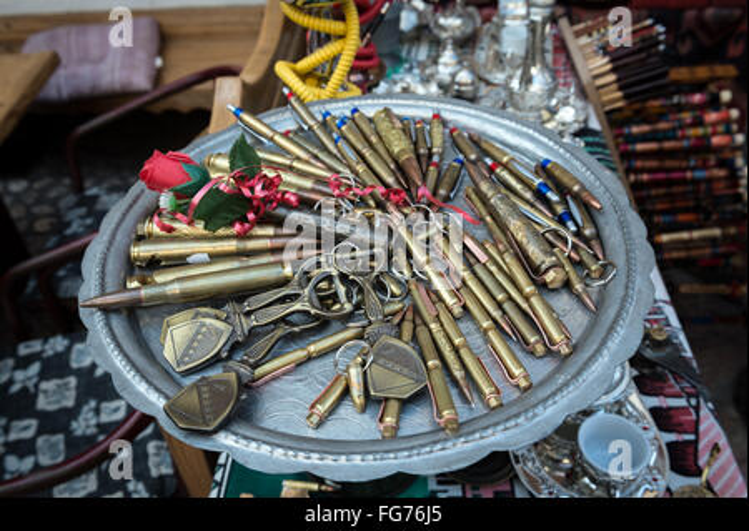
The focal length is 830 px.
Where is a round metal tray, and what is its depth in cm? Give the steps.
Position in the image: (350, 430)
Opposite edges: (105, 365), (649, 300)
Size in pixels = √((649 − 105)² + (365 − 300)²) = 548 px
Actual size ≈ 45.2 cm
Depth = focal length × actual size ÷ size in pixels = 830 × 45.2 ÷ 548 = 68.5 cm
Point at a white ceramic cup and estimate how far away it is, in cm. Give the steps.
Position in the image: (613, 446)
Opposite edges: (580, 425), (643, 468)
Size in pixels = √((643 − 580)² + (468 − 425)²) = 76 px
Actual size ≈ 7.4 cm
Depth = focal length × actual size ÷ size in pixels = 830 × 7.4 ÷ 76 = 80.8 cm
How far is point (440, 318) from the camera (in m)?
0.74
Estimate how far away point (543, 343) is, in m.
0.72
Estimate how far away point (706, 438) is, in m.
0.88
